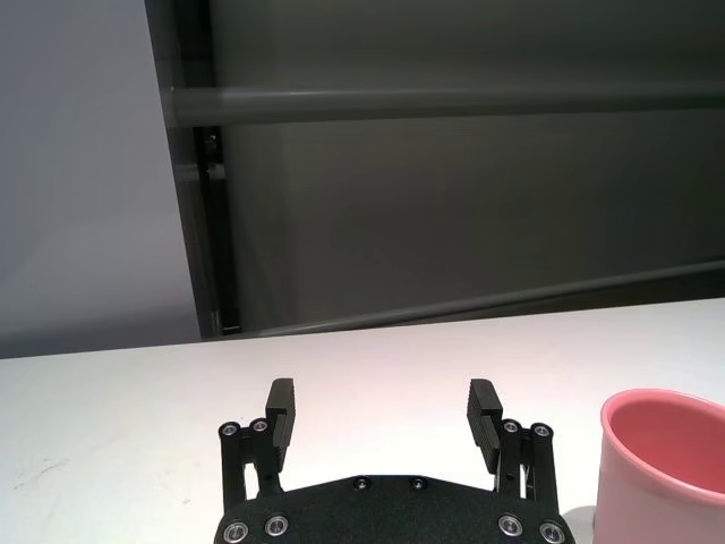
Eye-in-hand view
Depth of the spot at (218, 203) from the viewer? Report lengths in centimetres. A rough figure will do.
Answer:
Roughly 85 cm.
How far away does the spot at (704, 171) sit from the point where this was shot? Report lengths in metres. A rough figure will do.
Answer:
Close to 1.08 m.
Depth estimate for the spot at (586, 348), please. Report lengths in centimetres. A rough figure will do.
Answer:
Estimated at 42 cm.
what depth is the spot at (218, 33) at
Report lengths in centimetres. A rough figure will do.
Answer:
Somewhere near 75 cm.
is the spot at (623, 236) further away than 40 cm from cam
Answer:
Yes
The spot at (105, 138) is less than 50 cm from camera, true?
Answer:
Yes
